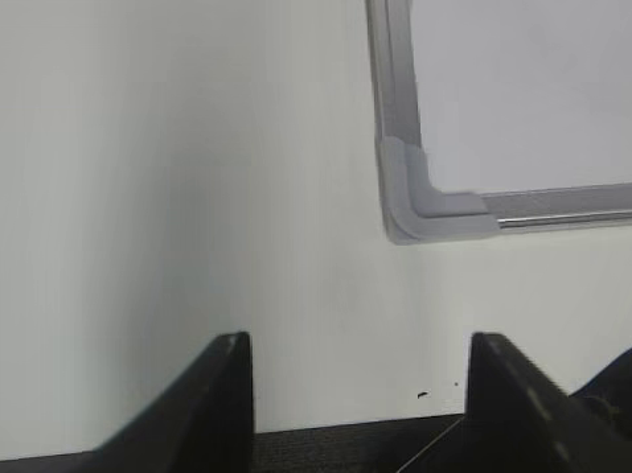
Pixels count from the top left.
What's the range from the camera to pixel (27, 444)?

~31.7 centimeters

Estimate depth: pixel (562, 270).

~32.9 centimeters

Between pixel (189, 41) and pixel (175, 287), what's the distance?

~12.7 centimeters

Give the depth of pixel (189, 41) relative to the camera.

~33.8 centimeters

Measure pixel (562, 270) to pixel (460, 16), straight line.

~14.2 centimeters

Judging from the image, how far is pixel (337, 101) from pixel (27, 444)?

~22.3 centimeters

is the camera less than 63 centimeters away from pixel (337, 101)

Yes

